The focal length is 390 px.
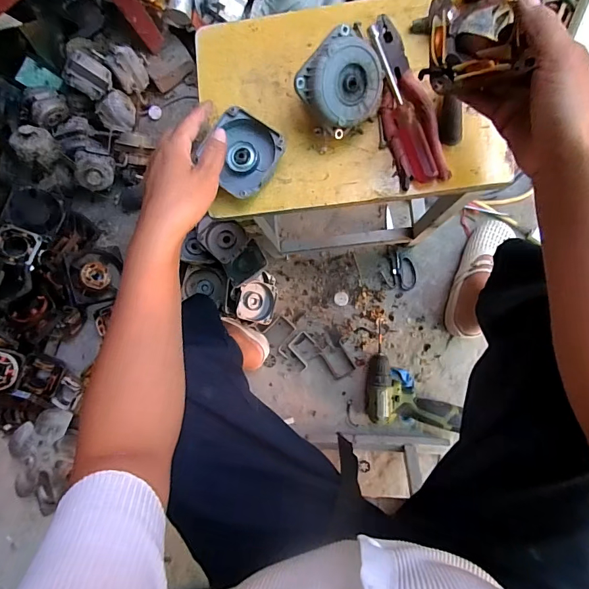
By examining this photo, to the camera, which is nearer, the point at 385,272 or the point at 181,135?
the point at 181,135

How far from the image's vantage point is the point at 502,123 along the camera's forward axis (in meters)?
0.329

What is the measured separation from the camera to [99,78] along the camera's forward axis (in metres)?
0.776

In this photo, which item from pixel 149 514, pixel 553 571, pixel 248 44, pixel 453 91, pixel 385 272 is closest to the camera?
pixel 149 514

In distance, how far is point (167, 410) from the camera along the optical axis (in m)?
0.345

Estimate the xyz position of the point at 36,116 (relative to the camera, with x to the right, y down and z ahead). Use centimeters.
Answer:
(-54.5, -37.6, 78.3)

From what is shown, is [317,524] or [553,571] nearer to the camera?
[553,571]

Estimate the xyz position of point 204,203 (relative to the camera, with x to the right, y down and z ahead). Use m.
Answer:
(-0.085, -0.086, 0.355)

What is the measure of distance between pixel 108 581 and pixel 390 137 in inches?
17.03

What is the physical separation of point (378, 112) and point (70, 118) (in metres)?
0.742

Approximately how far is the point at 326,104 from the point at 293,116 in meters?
0.076

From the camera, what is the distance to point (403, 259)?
83.7 centimetres

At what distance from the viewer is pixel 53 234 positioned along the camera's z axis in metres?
0.875

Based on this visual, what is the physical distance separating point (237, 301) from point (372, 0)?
0.531 meters

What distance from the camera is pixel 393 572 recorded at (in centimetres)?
28.3

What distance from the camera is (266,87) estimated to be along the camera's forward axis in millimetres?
432

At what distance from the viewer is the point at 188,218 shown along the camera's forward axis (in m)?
0.345

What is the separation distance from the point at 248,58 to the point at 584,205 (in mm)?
372

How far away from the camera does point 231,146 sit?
42.0 cm

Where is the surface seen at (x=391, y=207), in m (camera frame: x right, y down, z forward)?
(0.215, -0.195, 0.853)

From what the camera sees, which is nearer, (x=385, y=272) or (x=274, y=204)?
(x=274, y=204)

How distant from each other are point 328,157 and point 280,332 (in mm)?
515

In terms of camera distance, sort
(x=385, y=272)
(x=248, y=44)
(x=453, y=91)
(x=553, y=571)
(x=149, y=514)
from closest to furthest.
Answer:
(x=149, y=514) → (x=453, y=91) → (x=553, y=571) → (x=248, y=44) → (x=385, y=272)
